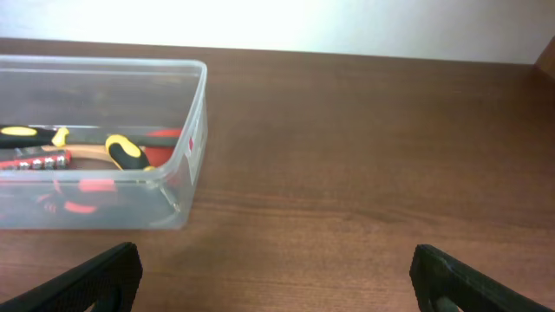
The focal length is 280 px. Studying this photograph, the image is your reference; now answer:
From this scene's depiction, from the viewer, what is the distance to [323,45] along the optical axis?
0.59 metres

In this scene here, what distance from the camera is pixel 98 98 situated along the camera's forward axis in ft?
1.18

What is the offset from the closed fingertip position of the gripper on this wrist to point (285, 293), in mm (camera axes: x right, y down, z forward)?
(10, 87, 153)

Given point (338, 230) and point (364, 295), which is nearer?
point (364, 295)

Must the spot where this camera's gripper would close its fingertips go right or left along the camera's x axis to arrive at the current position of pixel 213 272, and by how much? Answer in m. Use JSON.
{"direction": "left", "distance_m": 0.056}

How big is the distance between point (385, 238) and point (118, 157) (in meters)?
0.30

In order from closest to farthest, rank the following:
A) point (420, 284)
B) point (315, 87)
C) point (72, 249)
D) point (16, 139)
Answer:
1. point (420, 284)
2. point (72, 249)
3. point (16, 139)
4. point (315, 87)

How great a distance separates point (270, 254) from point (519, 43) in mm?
671

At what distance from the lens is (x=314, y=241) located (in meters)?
0.28

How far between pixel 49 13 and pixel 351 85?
62.0cm

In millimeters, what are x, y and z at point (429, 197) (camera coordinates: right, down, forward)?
(184, 50, 332)

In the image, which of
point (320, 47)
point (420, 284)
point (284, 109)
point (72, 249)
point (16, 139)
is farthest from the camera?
point (320, 47)

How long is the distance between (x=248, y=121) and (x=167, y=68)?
0.442ft

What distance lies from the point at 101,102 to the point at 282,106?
254mm

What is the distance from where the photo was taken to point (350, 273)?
0.26 meters

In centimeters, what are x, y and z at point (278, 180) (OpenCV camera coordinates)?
(0.5, 3.1, 34.1)

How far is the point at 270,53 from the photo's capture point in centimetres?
59.2

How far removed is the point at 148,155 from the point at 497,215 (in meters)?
0.41

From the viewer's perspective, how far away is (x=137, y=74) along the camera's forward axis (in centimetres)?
34.0

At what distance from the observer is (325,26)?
1.845ft

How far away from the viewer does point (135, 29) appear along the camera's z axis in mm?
582

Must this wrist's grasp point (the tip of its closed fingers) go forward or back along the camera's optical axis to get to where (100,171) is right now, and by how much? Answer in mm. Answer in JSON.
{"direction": "forward", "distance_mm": 120}

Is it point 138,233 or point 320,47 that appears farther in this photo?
point 320,47

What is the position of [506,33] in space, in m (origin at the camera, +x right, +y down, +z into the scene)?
(0.465, -0.244, 0.558)

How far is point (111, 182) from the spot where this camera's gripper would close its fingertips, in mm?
181

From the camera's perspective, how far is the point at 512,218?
0.31 meters
